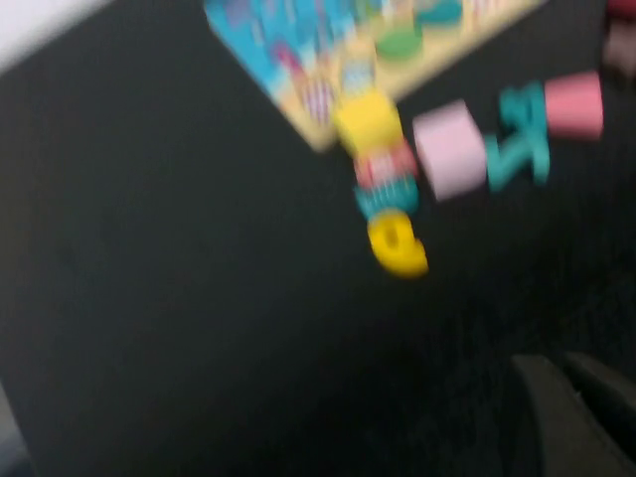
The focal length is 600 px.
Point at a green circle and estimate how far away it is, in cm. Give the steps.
Location: (400, 44)
Endpoints: (376, 44), (421, 44)
Size in the image = 421 - 376 = 45 px
Actual size ~ 3.1 cm
Distance from the camera = focal length * actual size / size in the image = 600 * 3.1 / 45 = 41.3 cm
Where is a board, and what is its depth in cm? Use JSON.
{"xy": [310, 52], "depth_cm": 42.5}
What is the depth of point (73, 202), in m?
0.429
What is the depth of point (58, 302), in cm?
40.1
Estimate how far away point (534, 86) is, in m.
0.369
